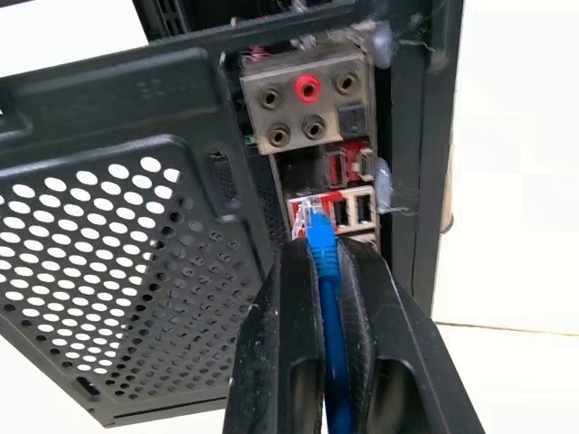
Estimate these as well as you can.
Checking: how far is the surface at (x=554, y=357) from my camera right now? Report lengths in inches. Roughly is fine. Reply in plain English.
It's 8 inches away.

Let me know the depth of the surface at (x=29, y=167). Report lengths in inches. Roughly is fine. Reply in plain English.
Roughly 4 inches from the viewpoint.

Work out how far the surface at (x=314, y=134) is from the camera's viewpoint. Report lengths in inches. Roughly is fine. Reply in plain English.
The depth is 4 inches.

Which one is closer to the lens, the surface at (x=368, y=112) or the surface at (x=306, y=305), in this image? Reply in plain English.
That would be the surface at (x=306, y=305).

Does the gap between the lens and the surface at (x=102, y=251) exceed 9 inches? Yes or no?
No

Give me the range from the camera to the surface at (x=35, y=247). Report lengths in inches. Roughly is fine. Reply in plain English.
5 inches or so.

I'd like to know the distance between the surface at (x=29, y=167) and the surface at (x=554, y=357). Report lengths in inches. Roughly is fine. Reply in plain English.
Around 10 inches, point to point.

